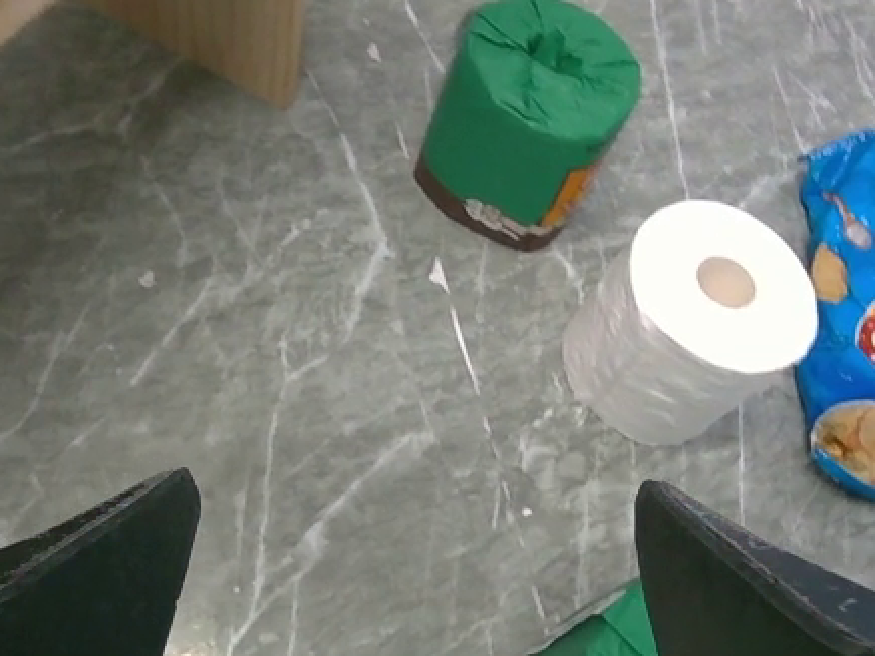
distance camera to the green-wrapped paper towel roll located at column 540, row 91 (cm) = 44
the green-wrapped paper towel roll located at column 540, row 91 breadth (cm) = 10
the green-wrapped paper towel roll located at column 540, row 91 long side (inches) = 6
